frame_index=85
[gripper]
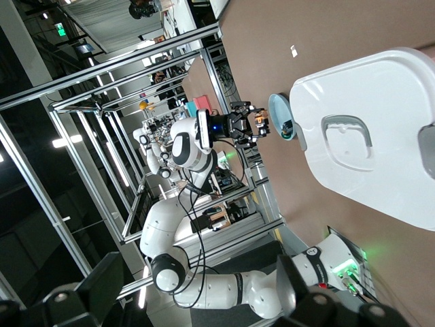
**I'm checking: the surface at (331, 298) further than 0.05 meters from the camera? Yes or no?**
yes

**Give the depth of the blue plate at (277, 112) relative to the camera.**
1.037 meters

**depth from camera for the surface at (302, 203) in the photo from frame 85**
1.193 meters

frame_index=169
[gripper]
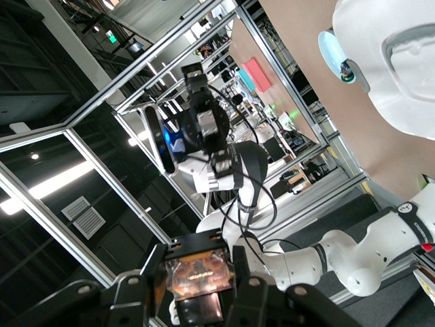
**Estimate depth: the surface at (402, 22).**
0.286 meters

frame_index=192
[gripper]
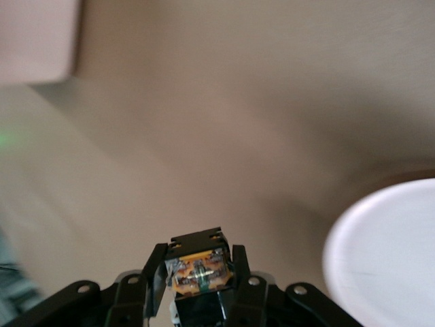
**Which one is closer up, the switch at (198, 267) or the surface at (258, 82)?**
the switch at (198, 267)

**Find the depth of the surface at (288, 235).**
0.293 meters

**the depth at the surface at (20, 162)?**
0.593 meters

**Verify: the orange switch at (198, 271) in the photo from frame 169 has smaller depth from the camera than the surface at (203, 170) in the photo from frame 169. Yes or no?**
yes

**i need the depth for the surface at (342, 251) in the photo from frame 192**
0.254 meters

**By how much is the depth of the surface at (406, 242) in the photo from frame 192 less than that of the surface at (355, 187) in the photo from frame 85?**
0.226 meters

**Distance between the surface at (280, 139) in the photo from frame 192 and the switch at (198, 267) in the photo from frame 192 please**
0.172 meters

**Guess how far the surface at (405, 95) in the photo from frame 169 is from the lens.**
0.362 meters

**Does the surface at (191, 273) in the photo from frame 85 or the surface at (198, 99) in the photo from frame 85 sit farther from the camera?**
the surface at (198, 99) in the photo from frame 85

